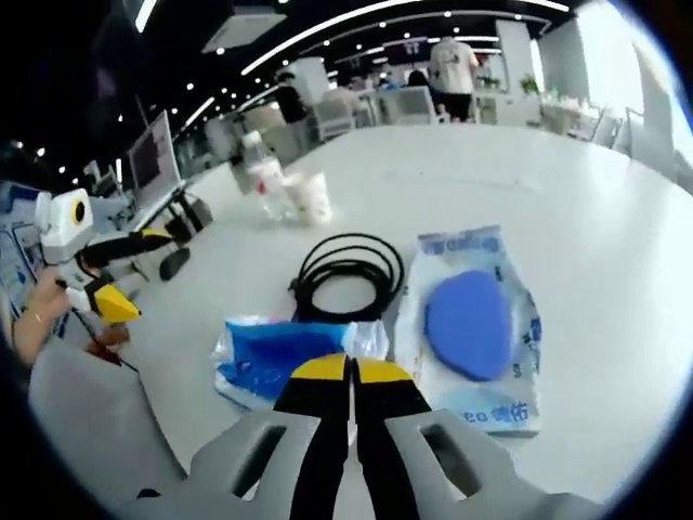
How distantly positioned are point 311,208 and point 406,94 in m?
2.130

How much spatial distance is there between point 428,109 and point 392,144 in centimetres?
166.0

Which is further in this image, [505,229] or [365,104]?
[365,104]

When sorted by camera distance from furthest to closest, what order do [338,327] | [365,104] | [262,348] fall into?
1. [365,104]
2. [262,348]
3. [338,327]

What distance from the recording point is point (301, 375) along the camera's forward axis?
8.4cm

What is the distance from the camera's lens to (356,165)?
56.1cm

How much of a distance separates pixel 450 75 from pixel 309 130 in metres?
2.121

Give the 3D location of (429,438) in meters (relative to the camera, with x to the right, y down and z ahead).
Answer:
(0.024, 0.055, 0.050)

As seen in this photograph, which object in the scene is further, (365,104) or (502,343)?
(365,104)

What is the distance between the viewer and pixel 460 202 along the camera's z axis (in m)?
0.318

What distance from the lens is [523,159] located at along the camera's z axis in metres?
0.389

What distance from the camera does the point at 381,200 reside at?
37.6cm

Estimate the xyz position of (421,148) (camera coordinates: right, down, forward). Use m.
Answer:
(0.190, -0.288, 0.551)

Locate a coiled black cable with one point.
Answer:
(350, 273)

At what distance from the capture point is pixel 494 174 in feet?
1.180

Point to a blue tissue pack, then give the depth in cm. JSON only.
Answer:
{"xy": [276, 353], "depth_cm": 15.7}

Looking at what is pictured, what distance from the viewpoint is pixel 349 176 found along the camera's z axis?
510mm

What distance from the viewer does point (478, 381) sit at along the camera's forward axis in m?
0.131

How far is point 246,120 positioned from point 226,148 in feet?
2.556
